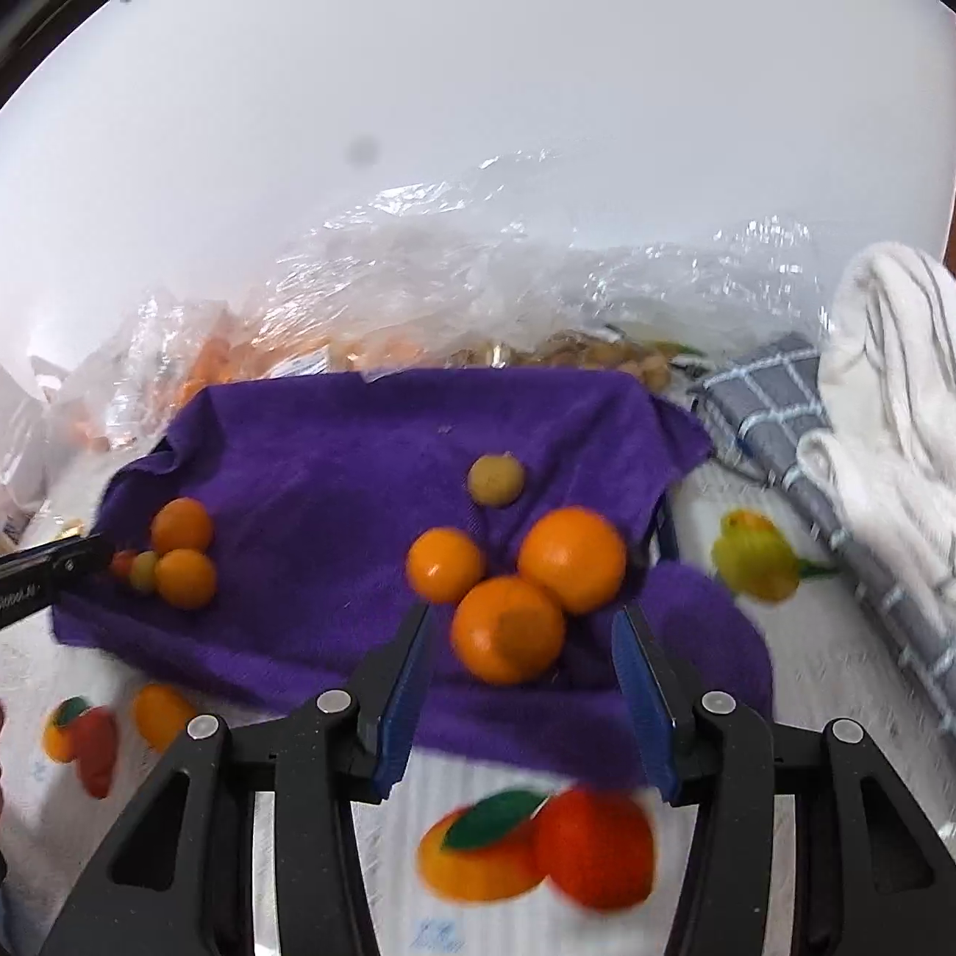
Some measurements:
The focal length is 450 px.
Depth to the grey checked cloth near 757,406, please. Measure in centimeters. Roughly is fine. The camera is 24 cm from the grey checked cloth near 757,406.
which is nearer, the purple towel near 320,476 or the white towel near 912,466 It looks like the white towel is nearer.
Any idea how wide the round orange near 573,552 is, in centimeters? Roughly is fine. Approximately 4 cm.
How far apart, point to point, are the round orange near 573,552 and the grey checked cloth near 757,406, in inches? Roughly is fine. I get 6 in.
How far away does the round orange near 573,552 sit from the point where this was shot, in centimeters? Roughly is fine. The camera is 17 cm from the round orange near 573,552.
